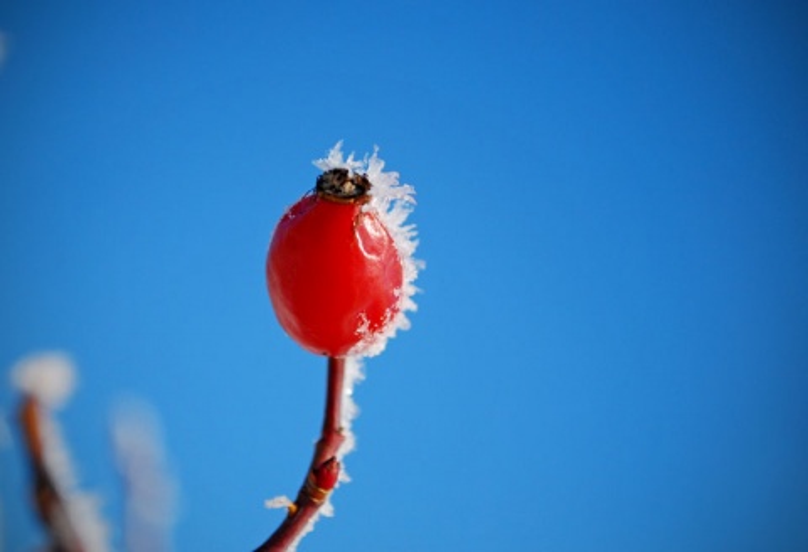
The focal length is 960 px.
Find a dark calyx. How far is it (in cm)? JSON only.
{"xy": [342, 185], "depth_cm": 9.4}
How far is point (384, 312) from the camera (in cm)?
9.5
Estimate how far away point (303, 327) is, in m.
0.09
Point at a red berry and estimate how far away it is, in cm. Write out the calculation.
Pixel: (334, 268)
Edges: (334, 355), (335, 169)
Apparent size = √((335 - 334)² + (355 - 169)²) = 186 px
True size ≈ 1.8 cm
Depth = focal length · true size / apparent size = 960 · 1.8 / 186 = 9.3 cm
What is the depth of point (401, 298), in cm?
9.7
